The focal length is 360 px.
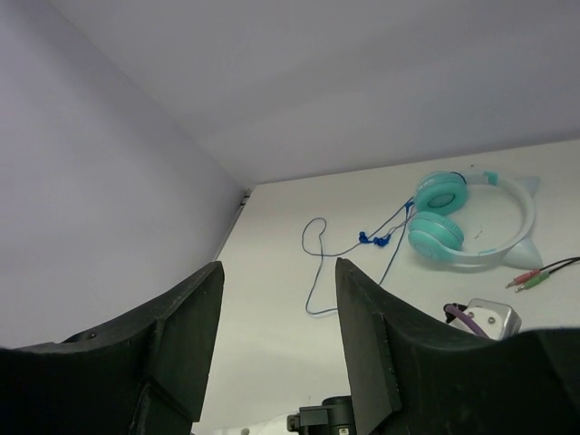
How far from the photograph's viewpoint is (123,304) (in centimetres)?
85.0

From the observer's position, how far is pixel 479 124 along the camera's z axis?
63.4 centimetres

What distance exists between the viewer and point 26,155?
2.365 ft

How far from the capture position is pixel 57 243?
75.4cm

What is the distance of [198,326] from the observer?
10.5 cm

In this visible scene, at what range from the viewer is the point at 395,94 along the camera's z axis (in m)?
0.649

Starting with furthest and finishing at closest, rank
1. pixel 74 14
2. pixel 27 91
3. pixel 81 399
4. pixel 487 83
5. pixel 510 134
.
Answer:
pixel 74 14, pixel 27 91, pixel 510 134, pixel 487 83, pixel 81 399

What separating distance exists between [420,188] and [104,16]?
2.420 feet

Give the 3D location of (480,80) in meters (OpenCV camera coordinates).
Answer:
(0.303, -0.224, 0.568)

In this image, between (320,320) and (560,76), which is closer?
(560,76)

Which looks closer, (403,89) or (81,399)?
(81,399)

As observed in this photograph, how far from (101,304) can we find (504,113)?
90.4 cm

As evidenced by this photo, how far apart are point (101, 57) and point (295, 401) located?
85.9 cm

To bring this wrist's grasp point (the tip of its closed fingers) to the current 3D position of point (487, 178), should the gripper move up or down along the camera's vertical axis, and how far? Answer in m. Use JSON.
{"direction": "up", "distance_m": 0.091}

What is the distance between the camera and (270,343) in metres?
0.694

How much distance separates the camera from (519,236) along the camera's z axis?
515mm

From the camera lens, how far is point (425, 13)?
517 millimetres

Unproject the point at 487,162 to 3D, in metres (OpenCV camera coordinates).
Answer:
(0.359, -0.106, 0.653)

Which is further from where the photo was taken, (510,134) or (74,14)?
(74,14)

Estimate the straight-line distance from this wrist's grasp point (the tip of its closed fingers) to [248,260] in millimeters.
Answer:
747

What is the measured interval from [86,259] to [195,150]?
1.333ft

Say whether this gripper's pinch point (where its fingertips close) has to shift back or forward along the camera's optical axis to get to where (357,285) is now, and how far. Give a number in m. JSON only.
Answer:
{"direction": "back", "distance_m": 0.039}

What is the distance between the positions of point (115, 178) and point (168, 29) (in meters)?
0.358

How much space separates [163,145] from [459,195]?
0.726 metres

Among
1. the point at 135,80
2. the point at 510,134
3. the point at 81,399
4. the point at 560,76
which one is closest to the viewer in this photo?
the point at 81,399

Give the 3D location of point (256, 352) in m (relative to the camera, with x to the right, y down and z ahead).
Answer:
(-0.070, 0.259, 0.702)

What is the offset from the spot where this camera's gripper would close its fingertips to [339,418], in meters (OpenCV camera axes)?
(0.045, 0.148, 0.151)
